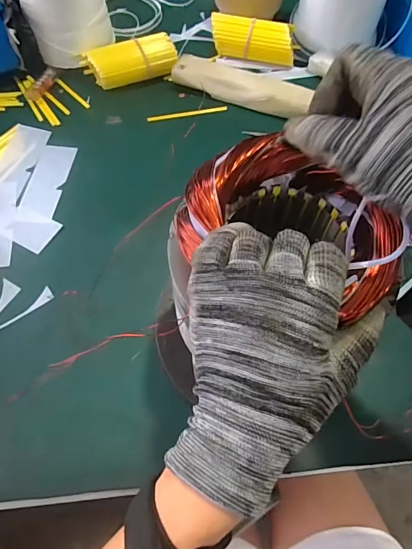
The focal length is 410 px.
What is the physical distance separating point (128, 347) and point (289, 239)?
9.36 inches

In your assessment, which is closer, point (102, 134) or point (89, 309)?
point (89, 309)

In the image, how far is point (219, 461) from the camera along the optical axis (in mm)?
205

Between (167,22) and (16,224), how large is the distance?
1.380 ft

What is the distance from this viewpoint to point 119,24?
0.647 metres

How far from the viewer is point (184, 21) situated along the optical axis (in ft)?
2.138

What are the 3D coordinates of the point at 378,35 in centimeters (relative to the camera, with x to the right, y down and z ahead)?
(25.6, -35.7, 61.0)

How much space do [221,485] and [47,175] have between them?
423 millimetres

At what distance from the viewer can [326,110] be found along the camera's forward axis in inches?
9.87

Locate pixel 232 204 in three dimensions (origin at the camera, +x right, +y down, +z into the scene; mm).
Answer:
(19, -50, 293)

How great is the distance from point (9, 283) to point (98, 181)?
0.522 ft

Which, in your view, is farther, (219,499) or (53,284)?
(53,284)

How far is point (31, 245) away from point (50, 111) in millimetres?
215

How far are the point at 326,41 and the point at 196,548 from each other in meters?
0.632

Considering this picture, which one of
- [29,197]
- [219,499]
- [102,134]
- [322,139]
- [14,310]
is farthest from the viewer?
[102,134]

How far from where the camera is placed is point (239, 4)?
0.611 m

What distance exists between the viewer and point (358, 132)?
220 mm

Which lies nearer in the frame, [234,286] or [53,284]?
[234,286]

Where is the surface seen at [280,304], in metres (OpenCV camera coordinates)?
(0.035, 0.014, 0.192)

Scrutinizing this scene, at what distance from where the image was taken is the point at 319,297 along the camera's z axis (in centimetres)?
19.3

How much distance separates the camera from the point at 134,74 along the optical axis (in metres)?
0.564

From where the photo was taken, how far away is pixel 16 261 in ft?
1.457

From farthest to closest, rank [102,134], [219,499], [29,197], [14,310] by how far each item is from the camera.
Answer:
1. [102,134]
2. [29,197]
3. [14,310]
4. [219,499]
